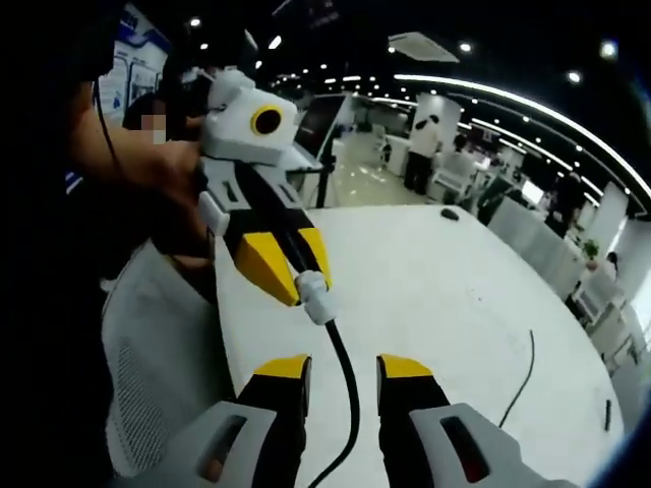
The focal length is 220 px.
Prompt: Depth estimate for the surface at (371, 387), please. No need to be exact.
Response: 0.28 m

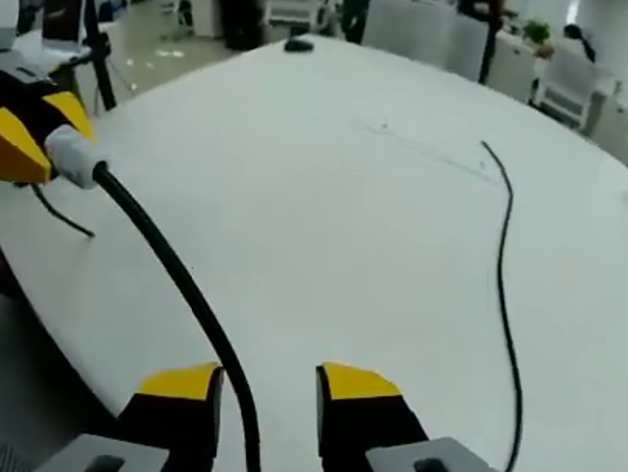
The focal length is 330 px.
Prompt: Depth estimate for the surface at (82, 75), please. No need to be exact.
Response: 1.44 m

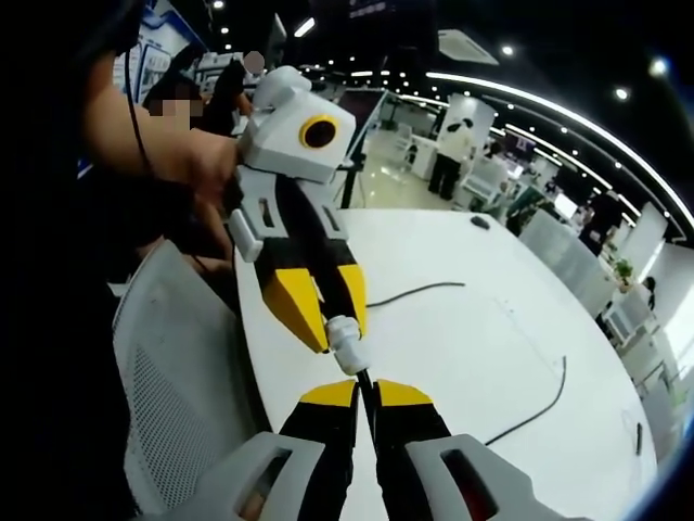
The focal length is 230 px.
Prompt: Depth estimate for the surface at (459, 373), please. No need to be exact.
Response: 0.35 m

